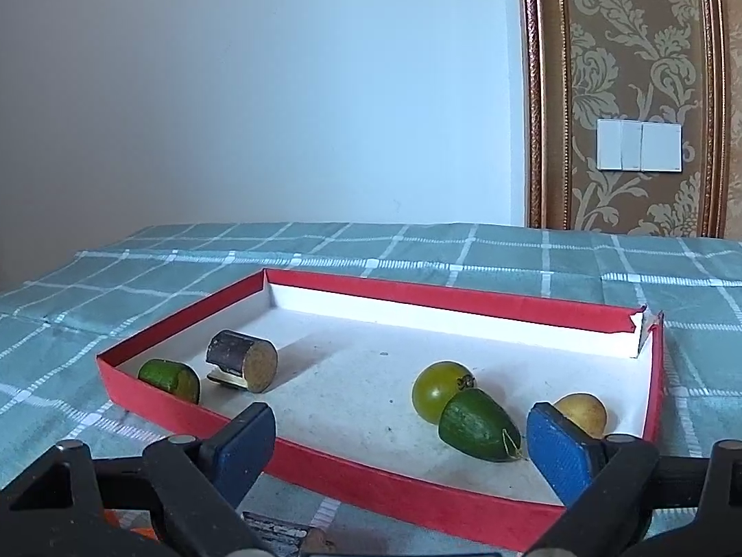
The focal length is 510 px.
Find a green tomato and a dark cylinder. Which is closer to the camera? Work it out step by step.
Green tomato: pixel (438, 389), depth ≈ 25.7 cm
Dark cylinder: pixel (243, 362), depth ≈ 28.7 cm
Comparison: 25.7 < 28.7
Closer to the camera: green tomato
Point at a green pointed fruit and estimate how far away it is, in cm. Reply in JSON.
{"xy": [476, 426], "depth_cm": 23.2}
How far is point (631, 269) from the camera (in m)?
0.485
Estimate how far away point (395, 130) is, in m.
0.882
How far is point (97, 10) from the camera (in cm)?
78.7
